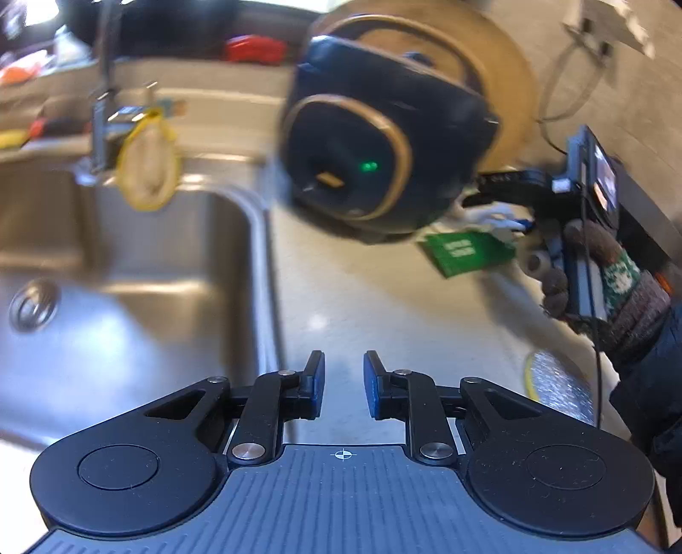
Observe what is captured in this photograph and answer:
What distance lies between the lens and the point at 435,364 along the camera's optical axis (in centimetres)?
26.0

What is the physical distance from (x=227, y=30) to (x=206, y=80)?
0.097 m

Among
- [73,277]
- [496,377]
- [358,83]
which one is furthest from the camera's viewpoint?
[73,277]

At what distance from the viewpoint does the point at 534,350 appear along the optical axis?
312mm

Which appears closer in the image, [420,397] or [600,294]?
[420,397]

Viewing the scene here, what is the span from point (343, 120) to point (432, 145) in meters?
0.075

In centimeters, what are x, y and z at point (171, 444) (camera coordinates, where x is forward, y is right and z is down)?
(5.8, -3.9, 3.7)

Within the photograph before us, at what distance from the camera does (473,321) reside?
0.313 meters

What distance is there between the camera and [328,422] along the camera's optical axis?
7.83 inches

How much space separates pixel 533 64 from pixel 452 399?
0.707m

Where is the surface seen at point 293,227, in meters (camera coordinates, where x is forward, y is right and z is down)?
(0.328, -0.053, -0.058)

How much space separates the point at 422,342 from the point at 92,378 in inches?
17.22

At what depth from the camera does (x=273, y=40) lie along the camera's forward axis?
15.78 inches

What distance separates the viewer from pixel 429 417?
74mm

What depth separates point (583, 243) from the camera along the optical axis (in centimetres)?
22.3

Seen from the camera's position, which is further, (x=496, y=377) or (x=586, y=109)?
(x=586, y=109)

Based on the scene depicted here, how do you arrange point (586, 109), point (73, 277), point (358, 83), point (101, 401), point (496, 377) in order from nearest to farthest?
1. point (358, 83)
2. point (496, 377)
3. point (101, 401)
4. point (73, 277)
5. point (586, 109)

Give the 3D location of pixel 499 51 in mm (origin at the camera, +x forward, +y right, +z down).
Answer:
(378, 259, -383)

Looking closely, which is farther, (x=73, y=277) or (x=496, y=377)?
(x=73, y=277)

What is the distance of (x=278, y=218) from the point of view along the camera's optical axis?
33.2 centimetres

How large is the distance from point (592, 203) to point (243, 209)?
38.0cm

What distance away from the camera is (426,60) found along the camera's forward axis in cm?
29.4

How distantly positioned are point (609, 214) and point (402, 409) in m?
0.290
